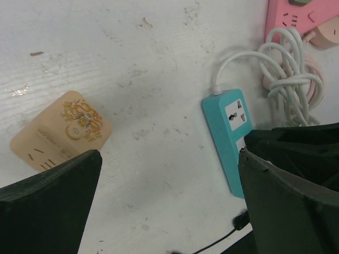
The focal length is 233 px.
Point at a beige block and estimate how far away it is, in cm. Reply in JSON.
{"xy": [60, 130], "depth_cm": 18.4}
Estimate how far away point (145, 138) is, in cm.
29.4
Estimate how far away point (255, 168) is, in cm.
11.6
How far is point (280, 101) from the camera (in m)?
0.347
